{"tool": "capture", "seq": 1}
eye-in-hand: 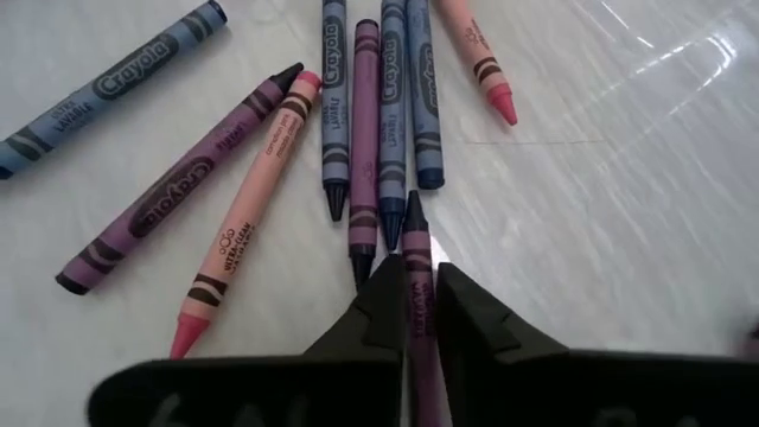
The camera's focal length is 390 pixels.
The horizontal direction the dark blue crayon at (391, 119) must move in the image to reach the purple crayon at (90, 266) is left.
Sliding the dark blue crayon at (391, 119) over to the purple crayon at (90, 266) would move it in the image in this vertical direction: down.
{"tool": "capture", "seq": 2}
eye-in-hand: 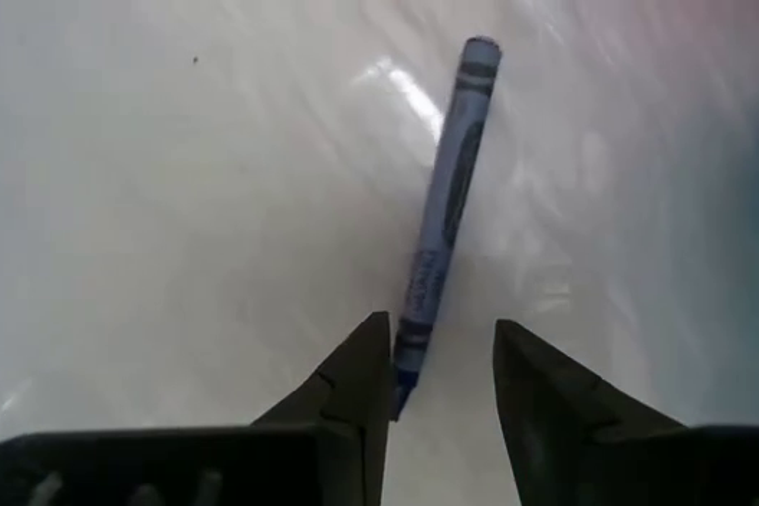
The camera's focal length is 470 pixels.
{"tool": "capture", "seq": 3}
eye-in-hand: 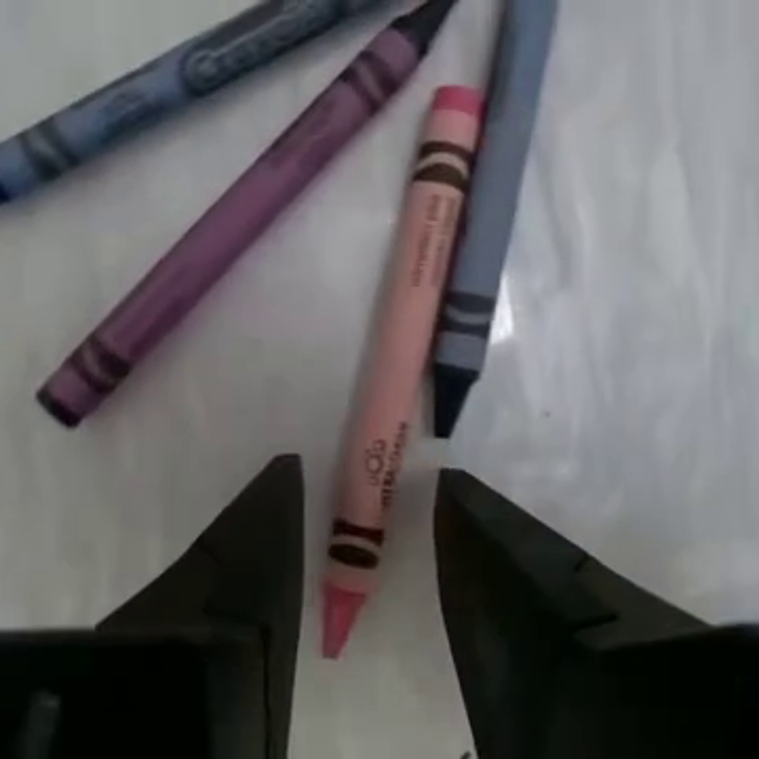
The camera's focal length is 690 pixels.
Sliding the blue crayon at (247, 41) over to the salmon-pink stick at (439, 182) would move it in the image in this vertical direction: down.
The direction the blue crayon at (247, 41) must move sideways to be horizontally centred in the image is right.
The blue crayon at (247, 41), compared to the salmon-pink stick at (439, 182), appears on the left side in the image.
